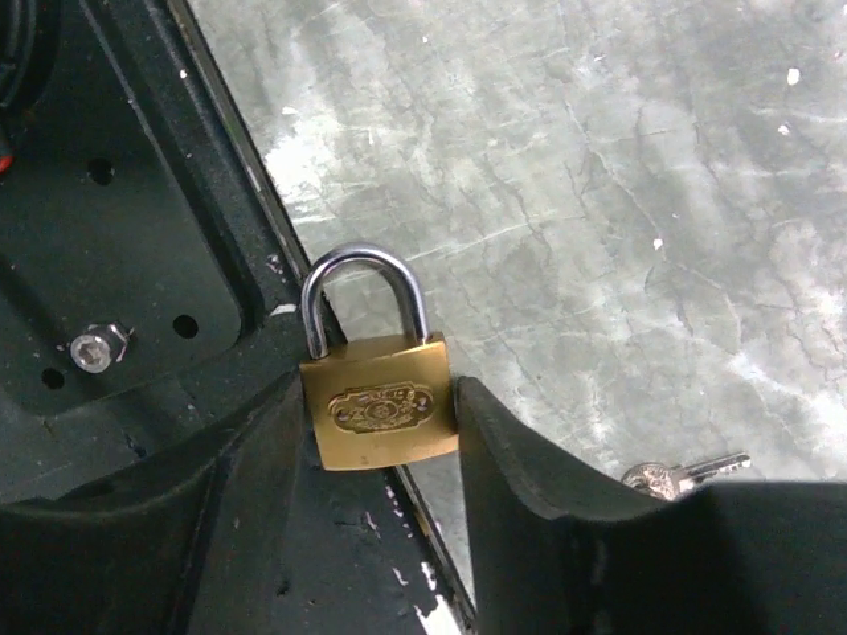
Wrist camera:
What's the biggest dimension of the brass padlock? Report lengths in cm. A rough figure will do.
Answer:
My estimate is 6cm.
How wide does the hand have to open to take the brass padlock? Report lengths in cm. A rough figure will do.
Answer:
That'd be about 4cm.
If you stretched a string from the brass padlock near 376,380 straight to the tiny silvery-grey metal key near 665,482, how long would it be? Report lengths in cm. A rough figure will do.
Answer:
9cm or so.
